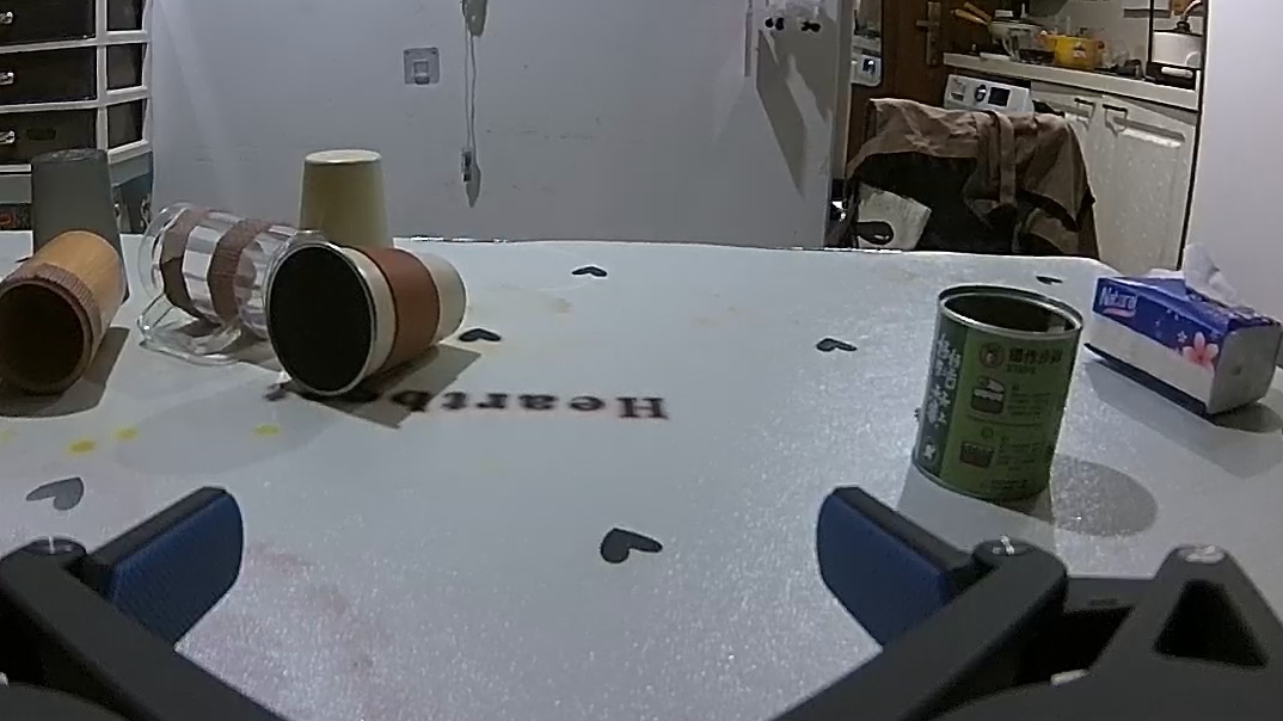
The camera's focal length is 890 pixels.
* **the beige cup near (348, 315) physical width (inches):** 3
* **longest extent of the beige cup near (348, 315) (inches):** 4
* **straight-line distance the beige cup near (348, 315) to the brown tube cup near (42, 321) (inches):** 8
